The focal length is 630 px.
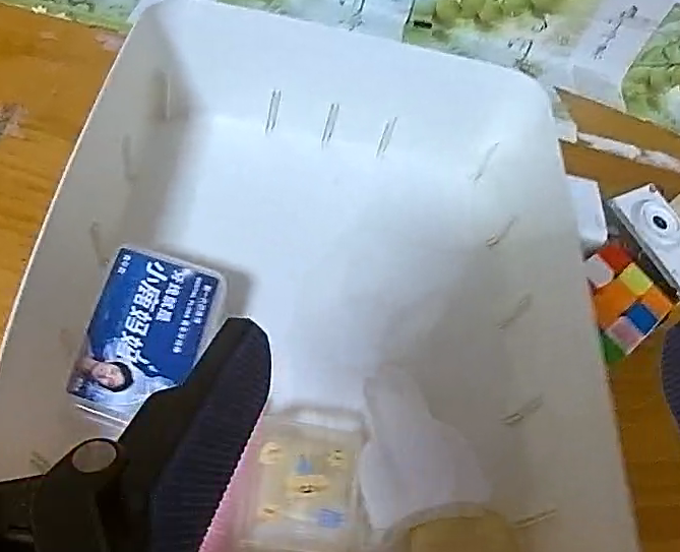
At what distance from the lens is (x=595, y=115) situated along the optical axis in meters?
0.487

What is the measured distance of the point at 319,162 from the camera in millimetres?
395

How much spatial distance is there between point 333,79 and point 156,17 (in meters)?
0.114

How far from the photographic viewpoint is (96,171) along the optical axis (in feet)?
0.942

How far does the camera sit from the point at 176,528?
81 mm

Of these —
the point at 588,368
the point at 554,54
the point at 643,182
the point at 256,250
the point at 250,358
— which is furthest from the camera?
the point at 554,54

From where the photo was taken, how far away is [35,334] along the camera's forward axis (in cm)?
23.3

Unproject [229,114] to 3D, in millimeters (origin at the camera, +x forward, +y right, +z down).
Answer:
(391, -74, -101)

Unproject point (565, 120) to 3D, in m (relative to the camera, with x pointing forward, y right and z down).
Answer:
(0.472, 0.183, -0.125)

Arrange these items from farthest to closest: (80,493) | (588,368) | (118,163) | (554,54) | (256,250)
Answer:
(554,54)
(256,250)
(118,163)
(588,368)
(80,493)

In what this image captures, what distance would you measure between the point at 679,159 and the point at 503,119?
0.743 ft

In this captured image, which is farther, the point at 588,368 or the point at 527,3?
the point at 527,3

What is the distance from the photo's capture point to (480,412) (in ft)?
1.071

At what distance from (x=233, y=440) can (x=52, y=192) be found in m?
0.297

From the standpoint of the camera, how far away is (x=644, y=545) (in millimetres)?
297

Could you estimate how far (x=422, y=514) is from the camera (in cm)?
27.1

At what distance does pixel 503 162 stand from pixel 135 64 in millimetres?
231

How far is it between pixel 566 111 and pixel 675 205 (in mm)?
126

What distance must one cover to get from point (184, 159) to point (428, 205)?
0.157m

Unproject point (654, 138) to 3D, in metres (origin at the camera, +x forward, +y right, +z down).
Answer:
(0.491, 0.276, -0.116)

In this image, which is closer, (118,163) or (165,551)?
(165,551)

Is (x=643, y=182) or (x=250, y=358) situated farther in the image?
(x=643, y=182)

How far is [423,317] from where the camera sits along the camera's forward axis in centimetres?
35.2
